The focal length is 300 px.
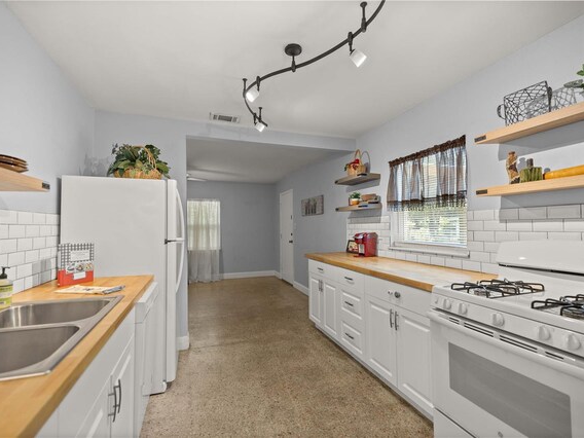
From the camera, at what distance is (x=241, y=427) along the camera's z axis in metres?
1.97

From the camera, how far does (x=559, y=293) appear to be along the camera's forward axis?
5.14 ft

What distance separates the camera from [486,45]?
2.04 m

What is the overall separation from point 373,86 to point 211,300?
13.6 ft

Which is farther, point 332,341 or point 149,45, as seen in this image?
point 332,341

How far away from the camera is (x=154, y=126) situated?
10.5 ft

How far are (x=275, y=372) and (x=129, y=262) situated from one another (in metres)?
1.53

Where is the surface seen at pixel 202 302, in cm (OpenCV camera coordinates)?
(-149, 139, 503)

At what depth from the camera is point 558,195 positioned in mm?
1834

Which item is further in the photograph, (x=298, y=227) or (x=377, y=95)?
(x=298, y=227)

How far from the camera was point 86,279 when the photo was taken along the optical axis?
204cm

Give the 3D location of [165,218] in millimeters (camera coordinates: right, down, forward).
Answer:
(-997, -3, 2381)

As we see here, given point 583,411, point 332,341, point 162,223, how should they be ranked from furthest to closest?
point 332,341 → point 162,223 → point 583,411

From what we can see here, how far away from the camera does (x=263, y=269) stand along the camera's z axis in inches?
297

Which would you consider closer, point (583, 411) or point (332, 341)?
point (583, 411)

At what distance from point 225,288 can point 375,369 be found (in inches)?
165

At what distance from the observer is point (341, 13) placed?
1705 mm

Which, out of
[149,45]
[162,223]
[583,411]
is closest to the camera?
[583,411]

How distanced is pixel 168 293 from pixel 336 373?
1.57 meters

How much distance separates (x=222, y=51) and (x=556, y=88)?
83.8 inches

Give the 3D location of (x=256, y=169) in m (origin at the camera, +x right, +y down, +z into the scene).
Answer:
(-0.68, -0.95, 5.79)

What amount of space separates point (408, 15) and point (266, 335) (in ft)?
10.6

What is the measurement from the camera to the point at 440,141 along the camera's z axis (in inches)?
108
